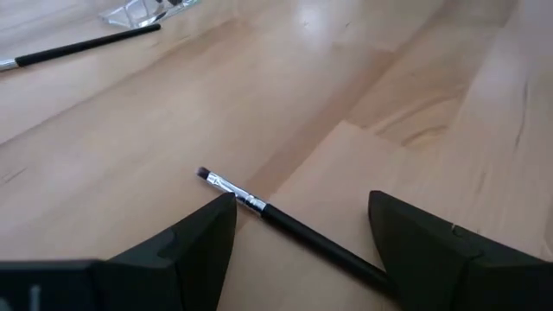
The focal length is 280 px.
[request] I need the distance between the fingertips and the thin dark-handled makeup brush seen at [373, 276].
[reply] 3.6 centimetres
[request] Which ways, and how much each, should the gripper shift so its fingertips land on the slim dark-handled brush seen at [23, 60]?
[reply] Left by 17.4 centimetres, up by 5.3 centimetres, forward by 9.2 centimetres
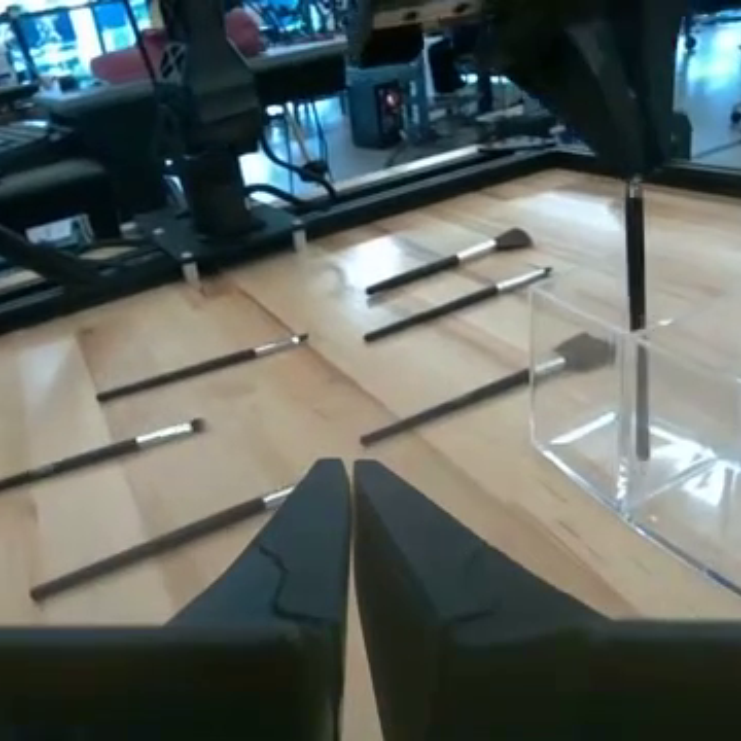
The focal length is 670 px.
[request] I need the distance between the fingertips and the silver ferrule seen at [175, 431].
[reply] 27.3 centimetres
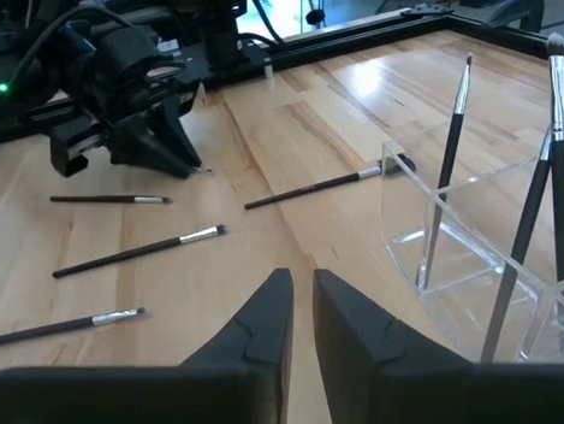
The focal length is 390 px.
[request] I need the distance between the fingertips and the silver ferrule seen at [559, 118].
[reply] 16.0 centimetres
